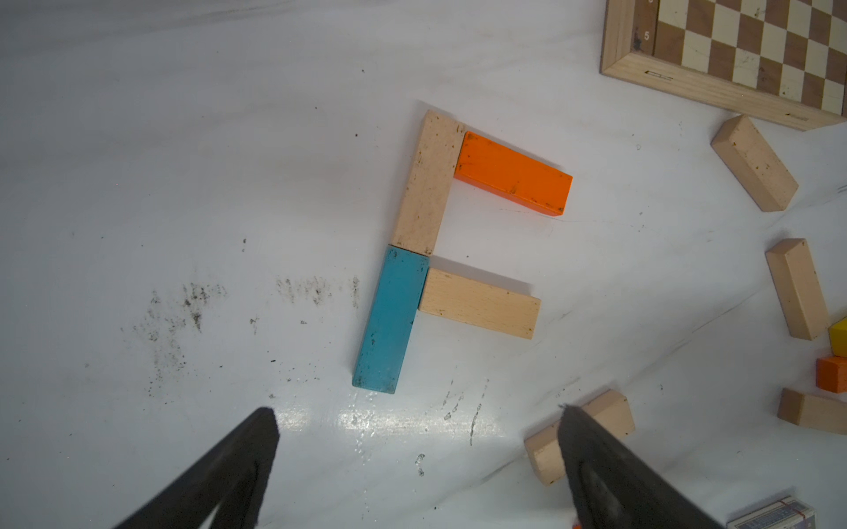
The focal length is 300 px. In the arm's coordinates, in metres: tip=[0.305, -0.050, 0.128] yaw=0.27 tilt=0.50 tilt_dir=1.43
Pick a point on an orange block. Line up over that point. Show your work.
Orange block: pixel (492, 168)
Going straight down, the gripper lands at: (386, 337)
Offset right in the picture: about 0.075 m
Offset up in the picture: about 0.108 m
Picture right, in the arm's axes = (cos(yaw), sin(yaw)) = (cos(0.27), sin(0.27)) = (0.964, 0.267)
Picture up, in the arm's axes = (-sin(yaw), cos(yaw)) = (-0.267, 0.964)
Move = offset right * picture right + offset up * picture up = 0.075 * (0.964, 0.267) + 0.108 * (-0.267, 0.964) = (0.043, 0.124) m
Goal = tip + move = (0.305, -0.050) + (0.043, 0.124) = (0.348, 0.074) m
Length of the move = sqrt(0.043^2 + 0.124^2) = 0.131 m
Lined up before moving (within 0.02 m)? 0.131 >= 0.02, so no
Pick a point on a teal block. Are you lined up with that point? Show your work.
Teal block: pixel (404, 267)
Going straight down, the gripper lands at: (386, 337)
Offset right in the picture: about 0.012 m
Offset up in the picture: about 0.043 m
Picture right, in the arm's axes = (cos(yaw), sin(yaw)) = (cos(0.27), sin(0.27)) = (0.964, 0.267)
Picture up, in the arm's axes = (-sin(yaw), cos(yaw)) = (-0.267, 0.964)
Move = offset right * picture right + offset up * picture up = 0.012 * (0.964, 0.267) + 0.043 * (-0.267, 0.964) = (0.000, 0.045) m
Goal = tip + move = (0.305, -0.050) + (0.000, 0.045) = (0.305, -0.005) m
Length of the move = sqrt(0.000^2 + 0.045^2) = 0.045 m
Lined up (within 0.02 m)? 0.045 >= 0.02, so no
